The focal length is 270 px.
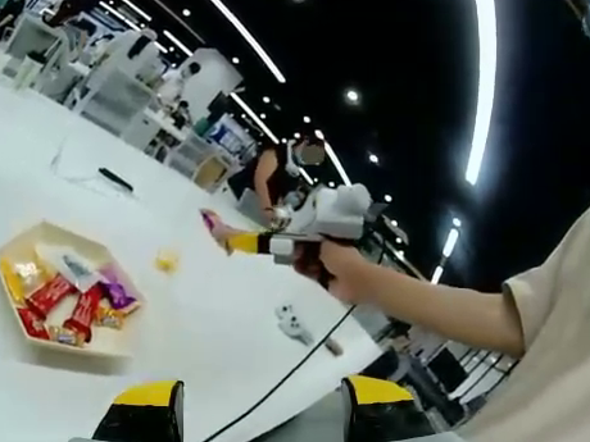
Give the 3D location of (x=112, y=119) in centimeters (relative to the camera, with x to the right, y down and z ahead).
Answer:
(-125.8, -77.6, 152.7)

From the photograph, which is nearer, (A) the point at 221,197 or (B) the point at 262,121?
(A) the point at 221,197

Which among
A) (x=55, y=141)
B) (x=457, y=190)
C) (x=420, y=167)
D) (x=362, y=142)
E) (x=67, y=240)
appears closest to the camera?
(x=67, y=240)

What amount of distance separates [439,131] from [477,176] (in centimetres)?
102.0

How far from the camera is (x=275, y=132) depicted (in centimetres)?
544.6

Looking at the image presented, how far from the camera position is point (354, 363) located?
95.6 centimetres

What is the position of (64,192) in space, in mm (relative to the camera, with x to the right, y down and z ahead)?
(-437, -71, 385)

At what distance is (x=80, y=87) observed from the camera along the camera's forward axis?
150.5cm

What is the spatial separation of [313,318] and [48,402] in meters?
0.99

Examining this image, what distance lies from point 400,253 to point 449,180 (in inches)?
93.25

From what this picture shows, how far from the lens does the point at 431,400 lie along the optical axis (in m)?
2.26

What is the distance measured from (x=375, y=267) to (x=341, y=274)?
4.7cm

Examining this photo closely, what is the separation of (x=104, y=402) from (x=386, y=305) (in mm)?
354

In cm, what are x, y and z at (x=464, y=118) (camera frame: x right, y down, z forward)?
(192.3, -118.6, 245.5)

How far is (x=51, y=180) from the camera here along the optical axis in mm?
372

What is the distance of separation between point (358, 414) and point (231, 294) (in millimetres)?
611

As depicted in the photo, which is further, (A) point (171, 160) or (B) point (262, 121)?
(B) point (262, 121)

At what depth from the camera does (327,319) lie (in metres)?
1.20

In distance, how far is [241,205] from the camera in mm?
1762

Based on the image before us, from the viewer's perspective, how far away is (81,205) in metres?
0.41

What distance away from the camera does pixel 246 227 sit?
1.50 m

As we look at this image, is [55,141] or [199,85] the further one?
[199,85]

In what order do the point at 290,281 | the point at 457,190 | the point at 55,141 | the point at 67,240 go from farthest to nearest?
the point at 457,190, the point at 290,281, the point at 55,141, the point at 67,240
